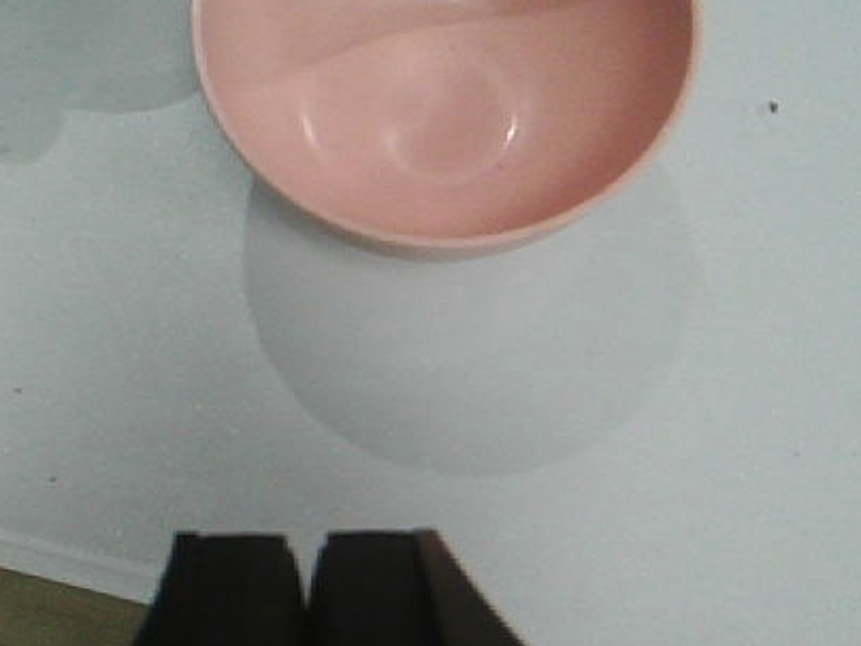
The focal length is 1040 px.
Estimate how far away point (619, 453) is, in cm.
29.7
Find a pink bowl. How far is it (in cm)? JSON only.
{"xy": [448, 28], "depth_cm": 32.7}
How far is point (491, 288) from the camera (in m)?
0.31
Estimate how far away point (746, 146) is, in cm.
32.3
